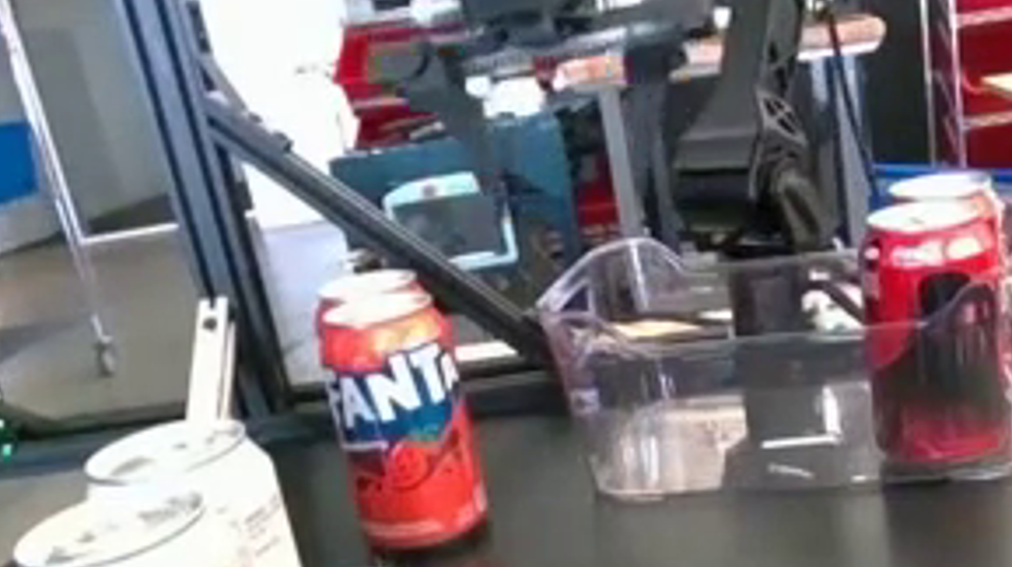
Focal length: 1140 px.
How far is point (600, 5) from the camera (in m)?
0.61
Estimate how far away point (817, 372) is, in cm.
55.4
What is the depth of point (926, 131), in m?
3.53
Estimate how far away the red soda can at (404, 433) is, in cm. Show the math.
True size ≈ 12.6 cm
Edge pixels: (374, 299), (430, 548)
Size in the image = sqrt((430 - 374)^2 + (548 - 299)^2) = 255 px
Distance = focal length * true size / size in the image = 1140 * 12.6 / 255 = 56.3 cm
